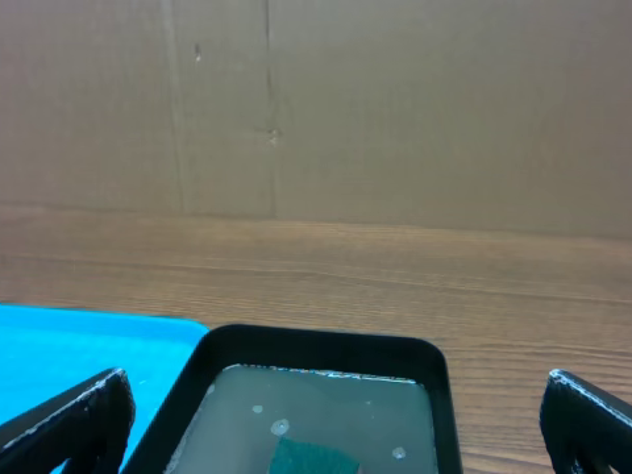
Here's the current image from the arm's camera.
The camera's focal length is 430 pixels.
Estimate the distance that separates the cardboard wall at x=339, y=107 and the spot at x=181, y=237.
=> ~27.8 centimeters
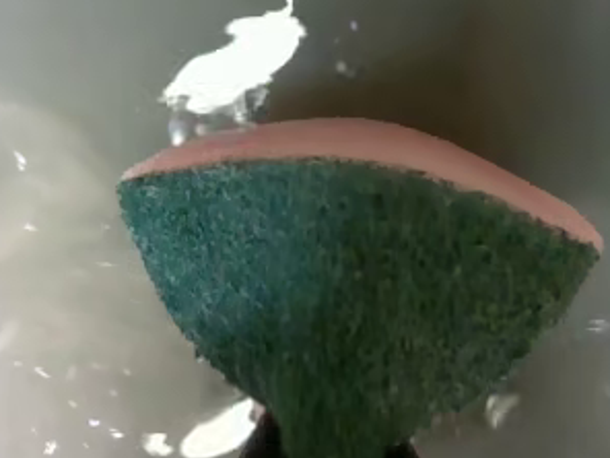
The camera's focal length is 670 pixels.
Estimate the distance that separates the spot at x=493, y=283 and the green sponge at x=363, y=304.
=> ~1.5 centimeters
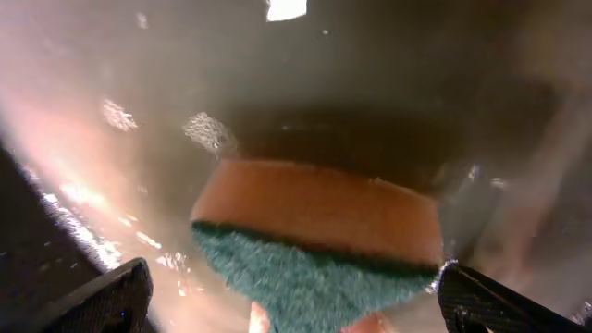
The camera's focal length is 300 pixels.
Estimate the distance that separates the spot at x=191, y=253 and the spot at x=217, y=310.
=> ~4.2 centimeters
